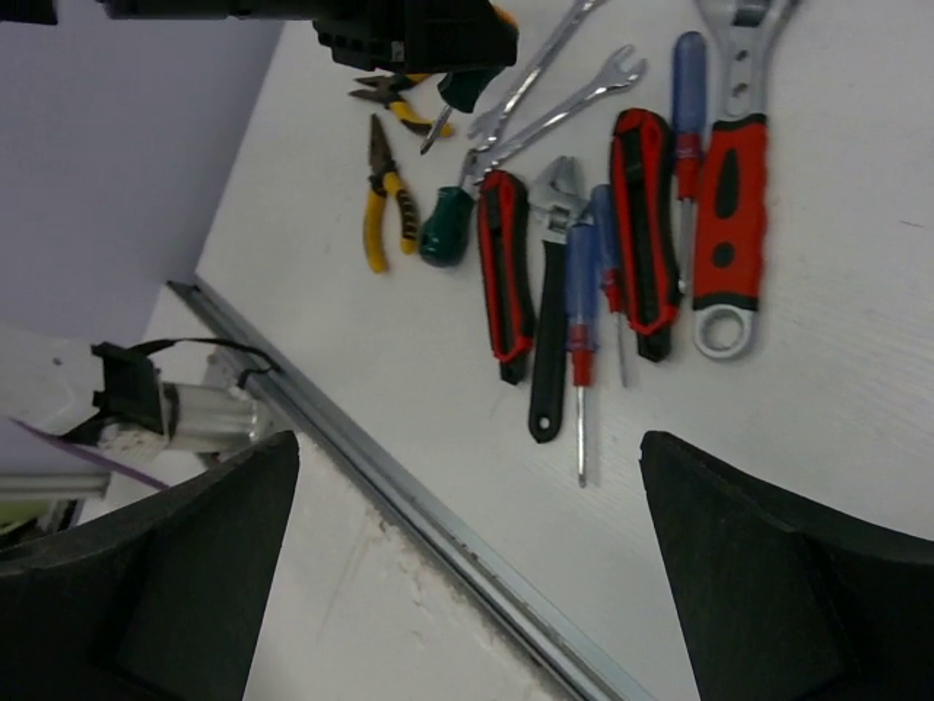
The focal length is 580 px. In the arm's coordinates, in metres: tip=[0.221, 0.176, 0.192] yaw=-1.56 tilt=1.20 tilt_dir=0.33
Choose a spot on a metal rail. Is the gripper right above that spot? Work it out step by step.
Metal rail: pixel (409, 497)
Where the gripper would land: (716, 469)
Error right in the image: about -0.229 m
Error up in the image: about -0.011 m
Image right, in the arm's axes = (cos(yaw), sin(yaw)) = (cos(-1.56), sin(-1.56)) = (0.011, -1.000)
Image up, in the arm's axes = (-sin(yaw), cos(yaw)) = (1.000, 0.011)
Move = error right * image right + error up * image up = -0.229 * (0.011, -1.000) + (-0.011) * (1.000, 0.011) = (-0.014, 0.229) m
Target = tip + move = (0.221, 0.176) + (-0.014, 0.229) = (0.207, 0.405) m
Length of the move = sqrt((-0.014)^2 + 0.229^2) = 0.229 m
Lined up (within 0.02 m)? 0.229 >= 0.02, so no
